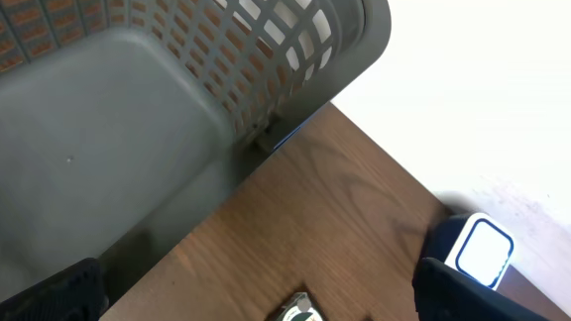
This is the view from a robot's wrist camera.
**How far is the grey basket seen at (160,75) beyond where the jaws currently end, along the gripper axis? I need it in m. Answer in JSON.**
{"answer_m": 0.350}

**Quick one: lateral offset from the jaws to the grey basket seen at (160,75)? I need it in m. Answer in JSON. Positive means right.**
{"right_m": -0.124}

